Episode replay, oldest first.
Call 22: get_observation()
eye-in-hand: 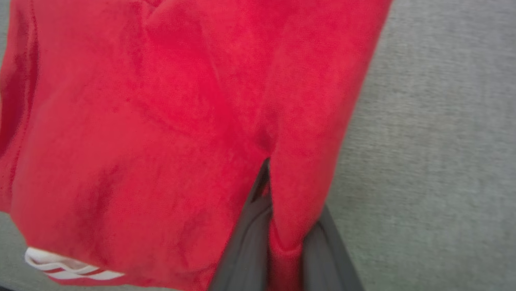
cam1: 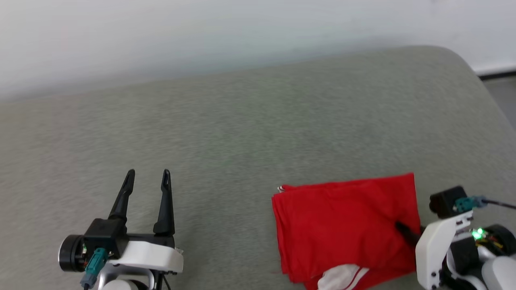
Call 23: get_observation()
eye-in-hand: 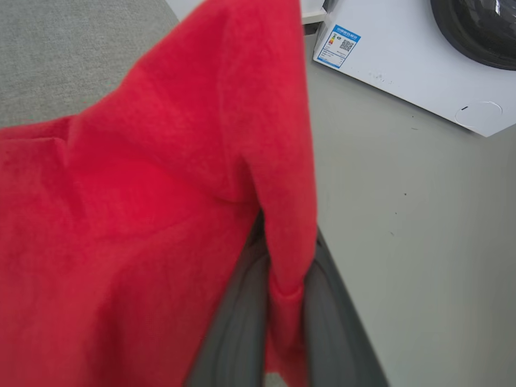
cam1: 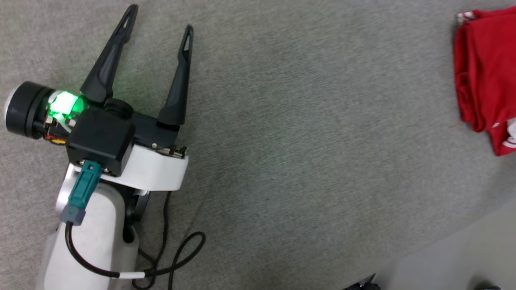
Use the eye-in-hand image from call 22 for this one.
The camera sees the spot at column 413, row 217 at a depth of 13.1 cm.
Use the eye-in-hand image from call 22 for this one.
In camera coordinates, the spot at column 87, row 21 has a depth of 15.1 cm.
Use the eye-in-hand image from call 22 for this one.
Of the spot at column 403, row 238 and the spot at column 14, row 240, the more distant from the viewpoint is the spot at column 14, row 240.
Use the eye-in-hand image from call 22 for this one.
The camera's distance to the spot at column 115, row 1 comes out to 15.0 cm.
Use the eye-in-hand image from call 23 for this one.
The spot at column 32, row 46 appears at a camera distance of 18.6 cm.
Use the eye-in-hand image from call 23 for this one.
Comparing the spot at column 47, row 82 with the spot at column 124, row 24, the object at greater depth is the spot at column 124, row 24.
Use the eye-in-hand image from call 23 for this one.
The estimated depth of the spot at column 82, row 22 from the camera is 20.6 cm.
